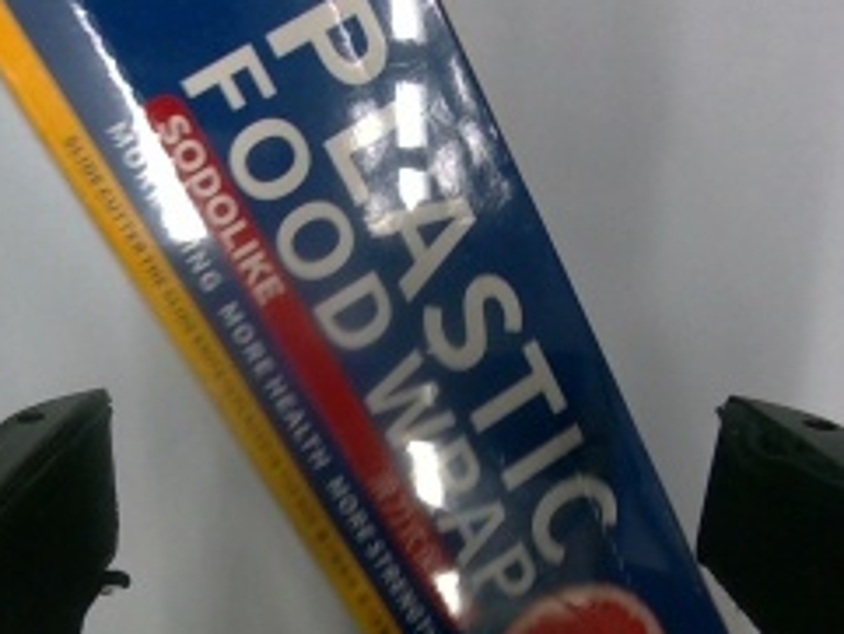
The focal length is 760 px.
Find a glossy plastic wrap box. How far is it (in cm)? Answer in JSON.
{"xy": [264, 117], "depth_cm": 9.3}
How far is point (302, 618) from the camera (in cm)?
16.9
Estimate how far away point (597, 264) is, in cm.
16.2
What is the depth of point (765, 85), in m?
0.16
